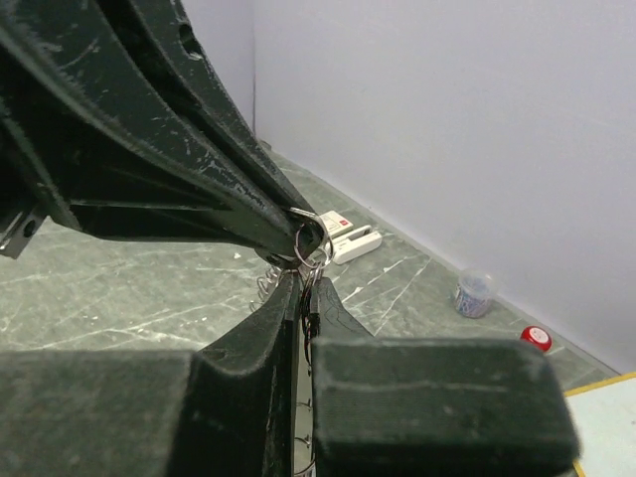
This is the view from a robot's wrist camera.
I need to know: is the spot at pixel (611, 195) over 25 centimeters from the camera? yes
Which one's further back, the spot at pixel (617, 259) or the spot at pixel (412, 48)? spot at pixel (412, 48)
How far is the spot at pixel (118, 278) from where the picture was taken? Measure in cm. 58.4
Depth difference? the spot at pixel (439, 42) vs. the spot at pixel (59, 100). Measure in cm. 48.3
Range to the spot at pixel (486, 252)? Measure in cm. 65.9
